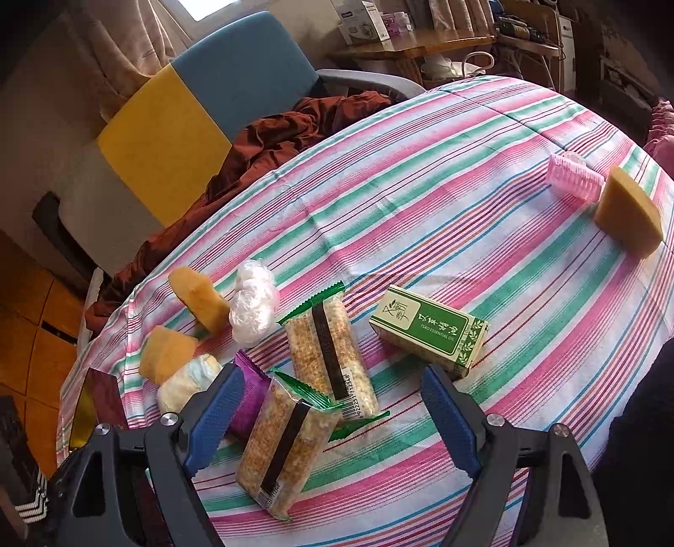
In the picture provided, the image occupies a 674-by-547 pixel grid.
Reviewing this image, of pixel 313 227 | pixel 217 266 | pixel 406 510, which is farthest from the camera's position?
pixel 217 266

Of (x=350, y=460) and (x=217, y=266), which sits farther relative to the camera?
(x=217, y=266)

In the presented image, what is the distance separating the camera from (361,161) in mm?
294

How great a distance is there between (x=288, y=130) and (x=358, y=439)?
57.1cm

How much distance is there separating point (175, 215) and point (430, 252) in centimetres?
91.4

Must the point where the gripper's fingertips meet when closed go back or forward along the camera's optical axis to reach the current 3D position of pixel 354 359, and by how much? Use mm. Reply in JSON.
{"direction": "forward", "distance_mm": 39}

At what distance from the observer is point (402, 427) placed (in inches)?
5.88

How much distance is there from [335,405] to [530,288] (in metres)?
0.164

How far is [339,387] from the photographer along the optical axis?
0.160 m

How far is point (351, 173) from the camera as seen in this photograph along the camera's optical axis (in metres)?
0.291

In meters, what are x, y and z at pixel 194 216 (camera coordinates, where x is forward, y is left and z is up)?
(0.390, 0.237, 0.135)

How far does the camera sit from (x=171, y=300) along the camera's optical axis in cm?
31.5

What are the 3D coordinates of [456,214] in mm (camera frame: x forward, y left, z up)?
(210, -114, 72)

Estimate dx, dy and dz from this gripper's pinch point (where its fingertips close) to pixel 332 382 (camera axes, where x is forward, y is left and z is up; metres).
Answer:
(0.035, 0.000, -0.022)

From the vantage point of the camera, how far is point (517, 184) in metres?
0.193

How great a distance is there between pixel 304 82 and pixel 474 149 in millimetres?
717

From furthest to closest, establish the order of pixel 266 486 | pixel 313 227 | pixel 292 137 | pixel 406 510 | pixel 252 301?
pixel 292 137
pixel 313 227
pixel 252 301
pixel 266 486
pixel 406 510

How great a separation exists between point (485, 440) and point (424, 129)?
1.184ft

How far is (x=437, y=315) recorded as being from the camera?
14.7 cm

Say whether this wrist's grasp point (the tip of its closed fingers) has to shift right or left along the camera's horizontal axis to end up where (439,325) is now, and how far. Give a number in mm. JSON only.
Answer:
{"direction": "right", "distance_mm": 63}

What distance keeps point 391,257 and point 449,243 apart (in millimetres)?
52

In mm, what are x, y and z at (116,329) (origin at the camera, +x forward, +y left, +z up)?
(367, 413, -69)

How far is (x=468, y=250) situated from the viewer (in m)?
0.190

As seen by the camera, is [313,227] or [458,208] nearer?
[458,208]

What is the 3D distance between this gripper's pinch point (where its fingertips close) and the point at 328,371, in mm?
43

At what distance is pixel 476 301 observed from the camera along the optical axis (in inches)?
6.64
